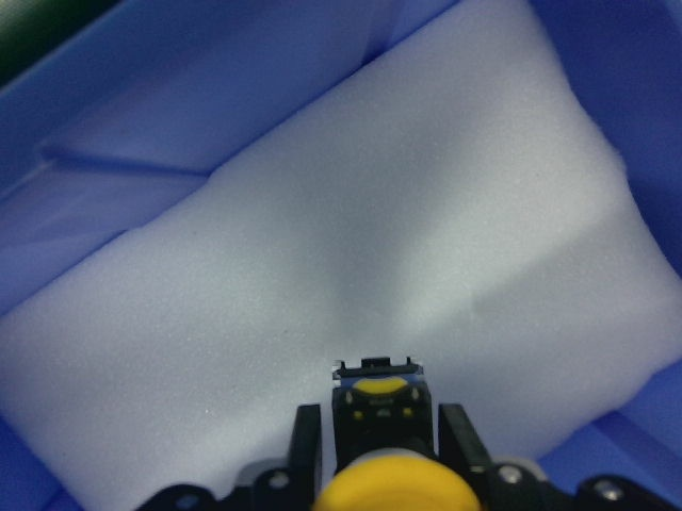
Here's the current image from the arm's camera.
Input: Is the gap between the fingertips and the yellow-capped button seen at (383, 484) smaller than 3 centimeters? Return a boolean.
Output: false
